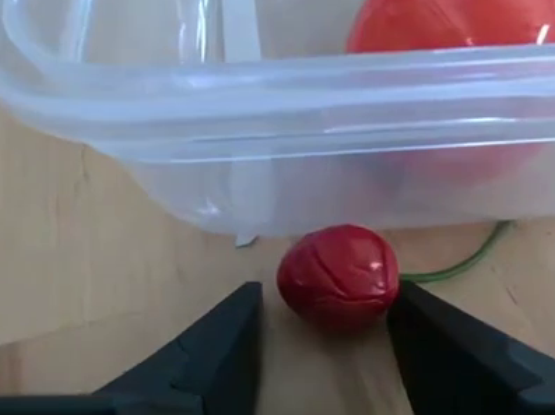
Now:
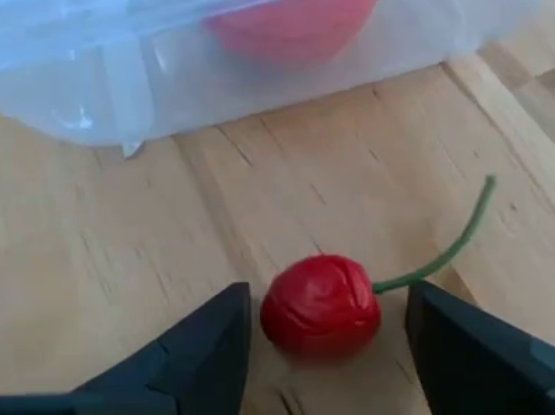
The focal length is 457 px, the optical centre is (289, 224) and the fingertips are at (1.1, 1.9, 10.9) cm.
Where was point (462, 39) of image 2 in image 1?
out of view
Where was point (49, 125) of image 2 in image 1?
[181, 207]
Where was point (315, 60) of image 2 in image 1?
[453, 187]
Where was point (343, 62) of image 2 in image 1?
[484, 196]
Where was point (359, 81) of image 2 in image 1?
[500, 216]
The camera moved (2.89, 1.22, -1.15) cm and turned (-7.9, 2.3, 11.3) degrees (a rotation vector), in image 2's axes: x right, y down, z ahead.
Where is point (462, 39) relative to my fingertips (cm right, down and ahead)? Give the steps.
In image 1: out of view, so can't triangulate
Estimated depth ~ 13.6 cm
Right of the camera = (x - centre x) * depth / focal length = (462 - 289) * 13.6 / 457 = 5.1 cm
Down from the camera = (y - centre y) * depth / focal length = (39 - 224) * 13.6 / 457 = -5.5 cm
Offset = (right, down, depth) - fingertips = (5.1, -5.5, 13.6) - (1.1, 1.9, 10.9) = (4.0, -7.4, 2.7) cm
Would closing now pinch that exact spot? no
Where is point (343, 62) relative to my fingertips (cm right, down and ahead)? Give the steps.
In image 1: (484, 196)
Lens distortion: small
Without the rotation = (484, 196) rotated by (7.9, -2.3, -11.3) degrees = (452, 97)
Shift in x = 452 - 343 = 109 px
Pixels from centre = 452 - 289 = 163 px
Depth = (focal length * move right - pixels from centre * move ahead) / shift = (457 * 2.89 - 163 * (-1.15)) / 109 = (1320.73 - (-187.45)) / 109 = 1508.18 / 109 = 13.8 cm
Right of the camera = (x - centre x) * depth / focal length = (343 - 289) * 13.8 / 457 = 1.6 cm
Down from the camera = (y - centre y) * depth / focal length = (62 - 224) * 13.8 / 457 = -4.9 cm
Offset = (right, down, depth) - fingertips = (1.6, -4.9, 13.8) - (1.1, 1.9, 10.9) = (0.5, -6.8, 2.9) cm
Would closing now pinch that exact spot? no
